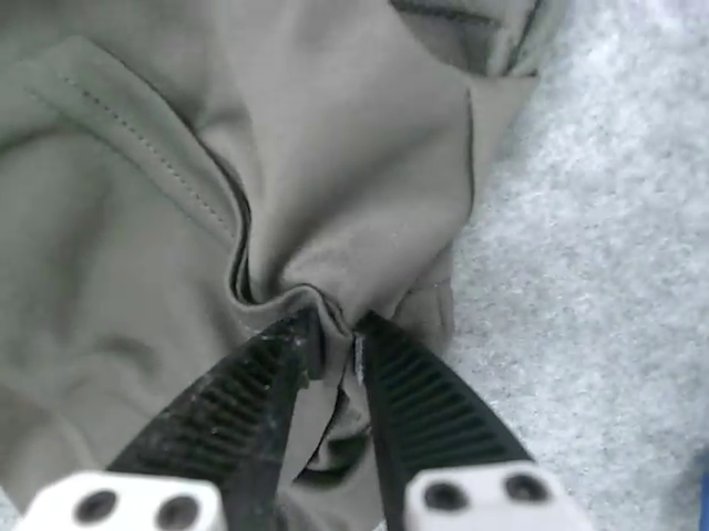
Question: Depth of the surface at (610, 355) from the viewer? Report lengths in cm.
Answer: Maybe 15.0 centimetres.

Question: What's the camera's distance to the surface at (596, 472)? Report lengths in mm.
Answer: Roughly 171 millimetres from the viewpoint.

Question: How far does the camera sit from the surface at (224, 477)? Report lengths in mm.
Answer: Around 80 millimetres.

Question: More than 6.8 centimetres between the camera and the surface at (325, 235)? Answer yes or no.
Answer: Yes

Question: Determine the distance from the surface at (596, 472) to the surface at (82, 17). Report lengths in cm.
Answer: They're about 20.1 centimetres apart.

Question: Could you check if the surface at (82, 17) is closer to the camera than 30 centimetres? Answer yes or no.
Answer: Yes

